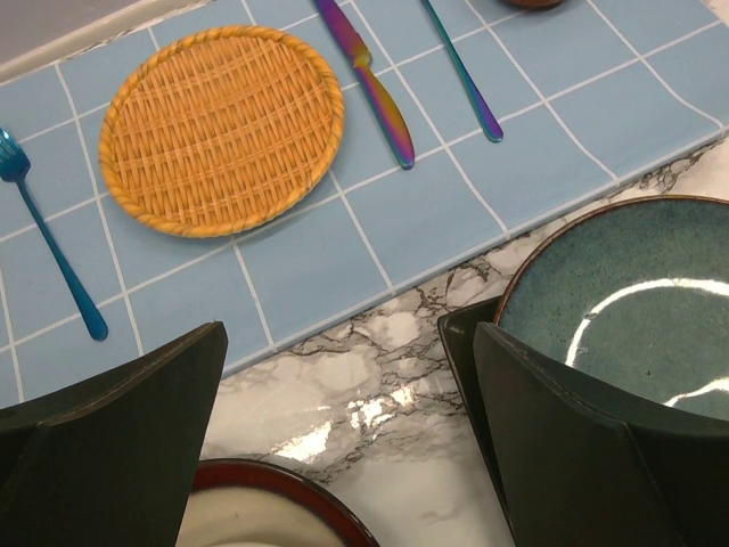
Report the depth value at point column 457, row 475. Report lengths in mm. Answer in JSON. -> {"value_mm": 251}
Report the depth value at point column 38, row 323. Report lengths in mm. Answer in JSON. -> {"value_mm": 302}
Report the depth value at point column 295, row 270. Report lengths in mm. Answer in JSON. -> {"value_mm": 297}
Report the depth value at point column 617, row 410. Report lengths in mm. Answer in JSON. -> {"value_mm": 75}
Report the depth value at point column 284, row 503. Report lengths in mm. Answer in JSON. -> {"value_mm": 241}
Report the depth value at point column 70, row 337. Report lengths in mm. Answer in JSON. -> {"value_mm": 296}
